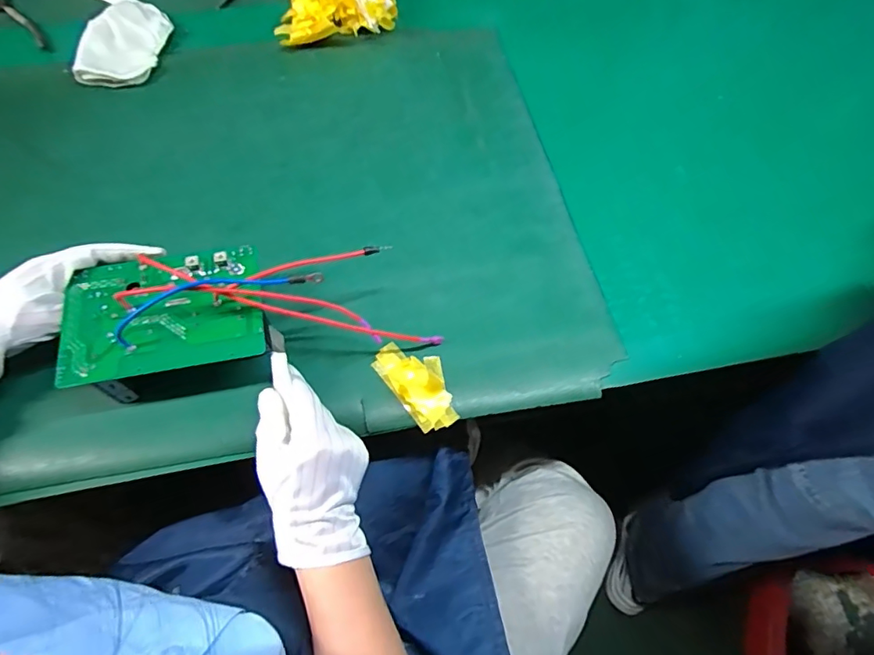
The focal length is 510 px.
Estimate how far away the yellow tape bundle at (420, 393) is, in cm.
46.1
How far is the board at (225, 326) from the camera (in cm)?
43.9
